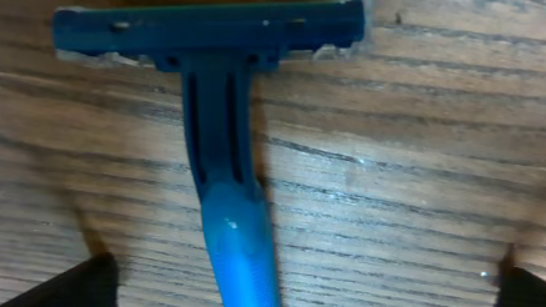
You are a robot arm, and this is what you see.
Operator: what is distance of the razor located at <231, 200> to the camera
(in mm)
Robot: 63 mm or so.
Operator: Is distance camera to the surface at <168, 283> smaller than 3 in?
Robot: No.
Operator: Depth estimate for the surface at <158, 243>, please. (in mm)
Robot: That's 93 mm.
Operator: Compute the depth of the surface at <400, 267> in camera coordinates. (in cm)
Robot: 9 cm from the camera.
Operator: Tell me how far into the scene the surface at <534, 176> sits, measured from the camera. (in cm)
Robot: Depth: 7 cm.
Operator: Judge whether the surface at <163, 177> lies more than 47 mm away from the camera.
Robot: Yes.
